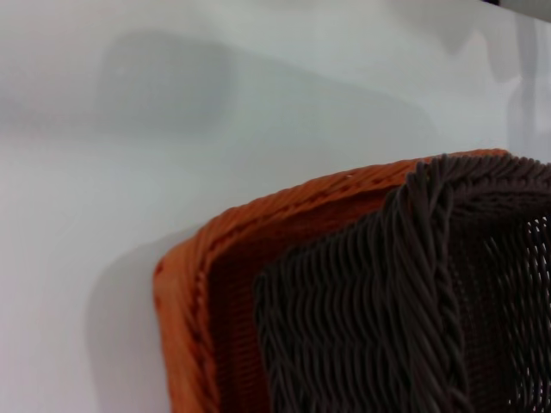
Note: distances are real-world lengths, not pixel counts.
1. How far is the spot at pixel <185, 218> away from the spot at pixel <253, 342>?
From the spot at pixel <185, 218> to the spot at pixel <253, 342> it is 95 millimeters.
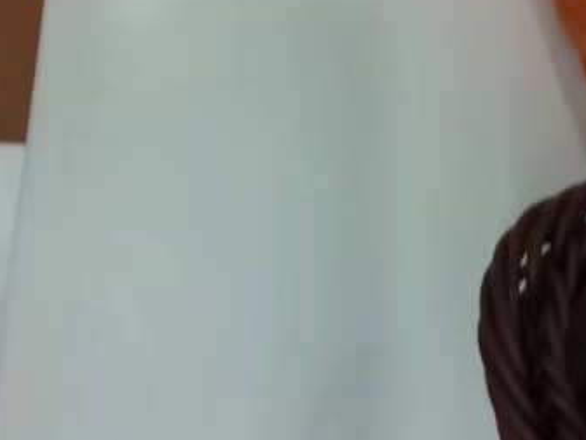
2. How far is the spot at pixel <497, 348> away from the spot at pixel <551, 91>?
From the spot at pixel <497, 348> to the spot at pixel <551, 91> it is 136 millimeters.
